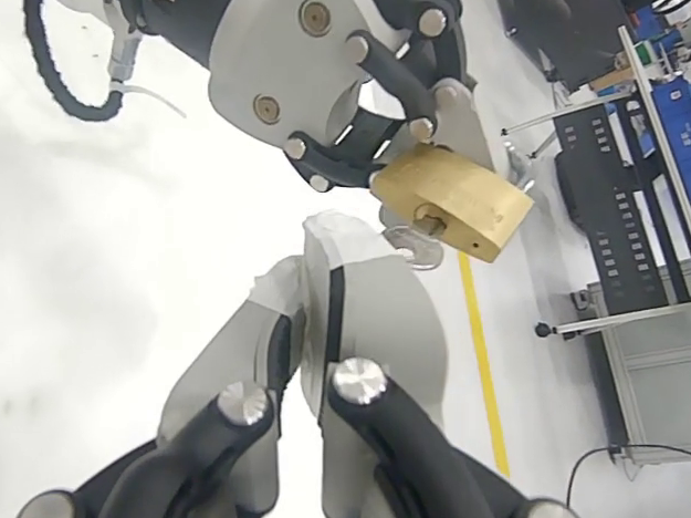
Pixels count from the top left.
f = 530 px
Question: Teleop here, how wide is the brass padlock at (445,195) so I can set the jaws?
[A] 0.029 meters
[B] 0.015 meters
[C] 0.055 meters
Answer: A

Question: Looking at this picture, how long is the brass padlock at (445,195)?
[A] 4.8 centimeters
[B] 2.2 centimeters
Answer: A

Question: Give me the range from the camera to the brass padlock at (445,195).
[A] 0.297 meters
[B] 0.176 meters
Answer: B

